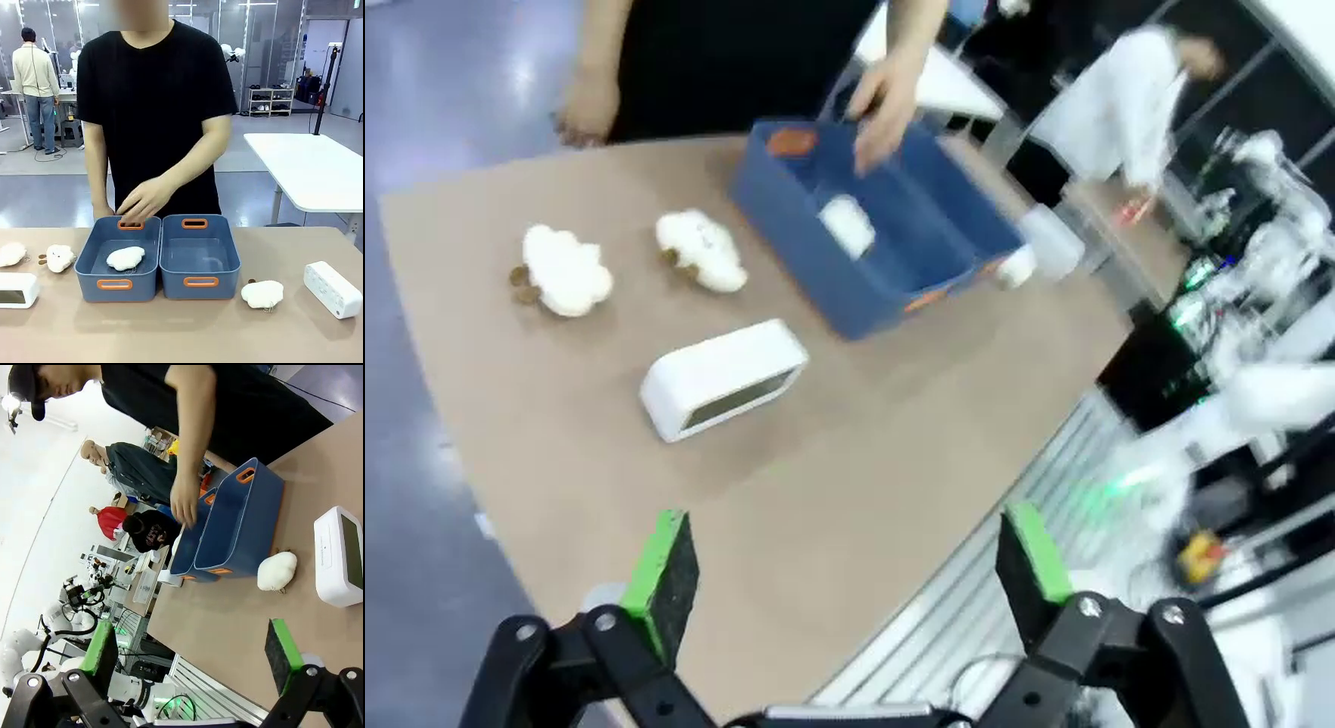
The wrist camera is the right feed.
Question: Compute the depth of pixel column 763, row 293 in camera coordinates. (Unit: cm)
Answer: 58.4 cm

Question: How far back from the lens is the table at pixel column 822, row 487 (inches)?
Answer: 19.3 in

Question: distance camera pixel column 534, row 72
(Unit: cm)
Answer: 167.2 cm

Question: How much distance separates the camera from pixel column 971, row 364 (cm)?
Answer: 70.4 cm

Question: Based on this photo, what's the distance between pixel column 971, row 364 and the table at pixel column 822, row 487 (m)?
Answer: 0.303 m

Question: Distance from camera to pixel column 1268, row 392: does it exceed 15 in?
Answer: Yes

